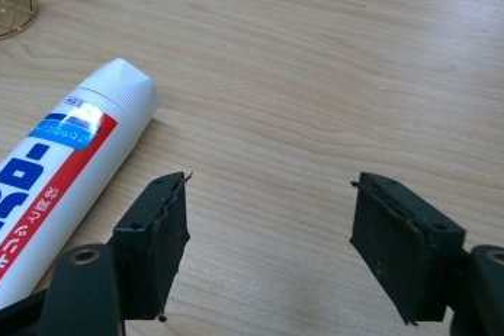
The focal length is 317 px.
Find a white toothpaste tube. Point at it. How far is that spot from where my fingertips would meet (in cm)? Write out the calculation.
Where the fingertips would meet: pixel (268, 192), depth ≈ 11.2 cm
White toothpaste tube: pixel (45, 190), depth ≈ 13.0 cm
Ahead = object depth - fingertip depth = 13.0 - 11.2 = 1.8 cm
Right of the fingertips ≈ -9.0 cm
Down from the fingertips ≈ 0.0 cm
Distance = sqrt(ahead^2 + right^2 + down^2) = sqrt(1.8^2 + (-9.0)^2 + 0.0^2) = 9.2 cm
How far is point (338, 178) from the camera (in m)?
0.171
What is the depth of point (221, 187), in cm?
16.7
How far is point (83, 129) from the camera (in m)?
0.142
